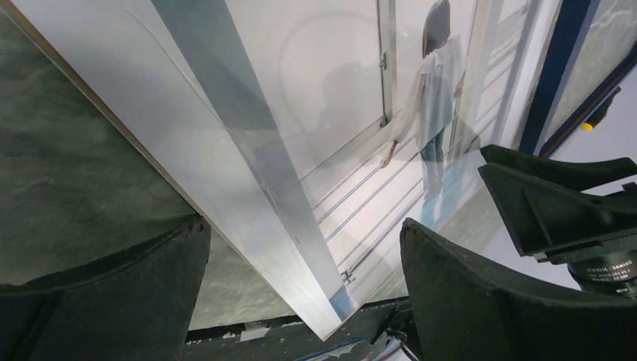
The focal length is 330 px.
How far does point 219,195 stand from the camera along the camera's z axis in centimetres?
14.2

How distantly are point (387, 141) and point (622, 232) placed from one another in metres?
0.183

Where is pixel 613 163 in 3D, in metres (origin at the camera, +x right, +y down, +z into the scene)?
(0.261, -0.017, 0.282)

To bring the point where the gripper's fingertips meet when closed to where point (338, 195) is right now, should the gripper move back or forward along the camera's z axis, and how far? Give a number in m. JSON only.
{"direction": "forward", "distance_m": 0.053}

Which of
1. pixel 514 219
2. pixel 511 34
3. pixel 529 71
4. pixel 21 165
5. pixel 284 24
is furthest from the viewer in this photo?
pixel 529 71

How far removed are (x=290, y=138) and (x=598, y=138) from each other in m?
0.823

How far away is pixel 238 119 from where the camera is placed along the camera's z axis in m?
0.127

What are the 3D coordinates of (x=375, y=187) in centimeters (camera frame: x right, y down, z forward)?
(4.1, 0.4, 22.7)

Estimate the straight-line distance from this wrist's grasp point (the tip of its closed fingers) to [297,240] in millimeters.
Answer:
54

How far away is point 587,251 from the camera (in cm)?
24.5

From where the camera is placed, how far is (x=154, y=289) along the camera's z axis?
3.81 inches

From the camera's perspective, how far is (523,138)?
0.419 meters

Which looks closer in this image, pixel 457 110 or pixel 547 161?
pixel 457 110

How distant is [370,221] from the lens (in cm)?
25.1

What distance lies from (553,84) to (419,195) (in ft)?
0.686

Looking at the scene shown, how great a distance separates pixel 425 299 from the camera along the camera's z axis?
0.110 metres

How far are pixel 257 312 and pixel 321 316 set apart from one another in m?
0.087

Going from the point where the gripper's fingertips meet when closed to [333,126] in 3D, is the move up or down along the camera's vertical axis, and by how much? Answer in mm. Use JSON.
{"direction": "up", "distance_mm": 46}

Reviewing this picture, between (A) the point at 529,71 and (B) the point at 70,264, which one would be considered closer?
(B) the point at 70,264

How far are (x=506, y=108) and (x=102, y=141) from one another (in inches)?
12.78

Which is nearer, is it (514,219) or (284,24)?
(284,24)

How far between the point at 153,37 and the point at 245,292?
157 mm

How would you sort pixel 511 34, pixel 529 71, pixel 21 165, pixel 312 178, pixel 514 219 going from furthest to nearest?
1. pixel 529 71
2. pixel 514 219
3. pixel 511 34
4. pixel 312 178
5. pixel 21 165

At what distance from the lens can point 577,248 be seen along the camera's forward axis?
0.249m

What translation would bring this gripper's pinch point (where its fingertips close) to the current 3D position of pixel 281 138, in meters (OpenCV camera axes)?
(-0.010, -0.037, -0.003)

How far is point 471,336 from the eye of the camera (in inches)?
3.07

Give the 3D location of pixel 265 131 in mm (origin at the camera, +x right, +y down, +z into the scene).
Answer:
(-22, -22, 138)
